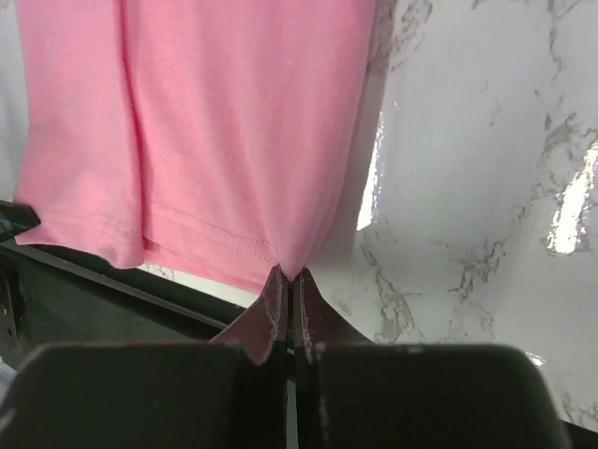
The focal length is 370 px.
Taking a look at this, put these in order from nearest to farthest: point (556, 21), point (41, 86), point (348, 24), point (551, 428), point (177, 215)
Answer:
point (551, 428)
point (556, 21)
point (348, 24)
point (177, 215)
point (41, 86)

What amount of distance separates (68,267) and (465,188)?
0.27 m

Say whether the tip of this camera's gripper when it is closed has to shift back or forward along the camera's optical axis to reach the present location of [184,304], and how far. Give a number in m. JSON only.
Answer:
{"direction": "forward", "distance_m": 0.058}

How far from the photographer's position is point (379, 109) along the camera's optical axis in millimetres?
128

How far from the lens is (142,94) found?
17.6 cm

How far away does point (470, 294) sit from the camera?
126 millimetres

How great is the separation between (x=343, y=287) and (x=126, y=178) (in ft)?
0.40

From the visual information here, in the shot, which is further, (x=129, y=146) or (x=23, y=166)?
(x=23, y=166)

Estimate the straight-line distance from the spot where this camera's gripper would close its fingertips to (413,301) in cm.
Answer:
4.8

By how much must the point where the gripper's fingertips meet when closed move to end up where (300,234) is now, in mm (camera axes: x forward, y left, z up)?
(-14, -3, 17)

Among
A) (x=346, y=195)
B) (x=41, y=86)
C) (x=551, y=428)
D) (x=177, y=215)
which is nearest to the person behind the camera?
(x=551, y=428)

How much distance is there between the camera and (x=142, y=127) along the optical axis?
0.18 metres

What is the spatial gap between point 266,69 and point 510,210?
9.9 centimetres

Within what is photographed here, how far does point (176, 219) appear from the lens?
0.18 meters

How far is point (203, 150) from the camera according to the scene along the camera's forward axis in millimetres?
162

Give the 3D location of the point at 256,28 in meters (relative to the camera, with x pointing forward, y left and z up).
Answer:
(0.138, 0.016, 0.075)

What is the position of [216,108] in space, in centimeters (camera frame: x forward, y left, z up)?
(15.3, 3.4, 4.9)

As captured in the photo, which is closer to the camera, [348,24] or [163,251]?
[348,24]

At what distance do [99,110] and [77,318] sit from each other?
157 millimetres

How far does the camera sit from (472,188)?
11.9cm

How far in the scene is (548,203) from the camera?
0.358 ft

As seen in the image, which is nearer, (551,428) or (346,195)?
(551,428)

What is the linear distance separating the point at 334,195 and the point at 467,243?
0.05m

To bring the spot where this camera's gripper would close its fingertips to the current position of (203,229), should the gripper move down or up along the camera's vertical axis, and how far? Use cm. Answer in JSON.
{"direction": "up", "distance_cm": 1.9}

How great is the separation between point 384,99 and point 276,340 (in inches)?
3.59

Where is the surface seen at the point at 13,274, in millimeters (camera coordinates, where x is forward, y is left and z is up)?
(299, 235, -41)

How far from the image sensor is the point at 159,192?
0.601ft
